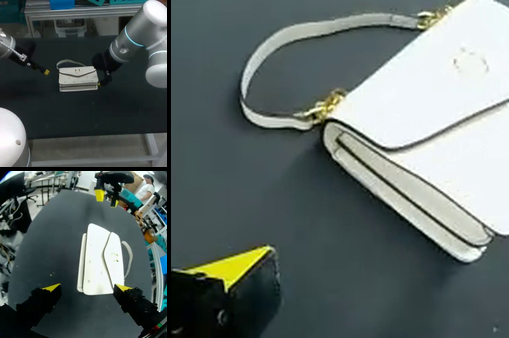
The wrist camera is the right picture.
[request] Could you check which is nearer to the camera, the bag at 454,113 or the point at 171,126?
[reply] Looks like the bag at 454,113.
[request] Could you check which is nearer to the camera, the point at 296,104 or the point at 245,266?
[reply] Looks like the point at 245,266.
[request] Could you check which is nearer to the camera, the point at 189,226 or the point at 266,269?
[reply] Looks like the point at 266,269.
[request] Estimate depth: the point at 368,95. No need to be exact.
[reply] Roughly 0.22 m from the viewpoint.
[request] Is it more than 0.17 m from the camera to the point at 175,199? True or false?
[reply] True
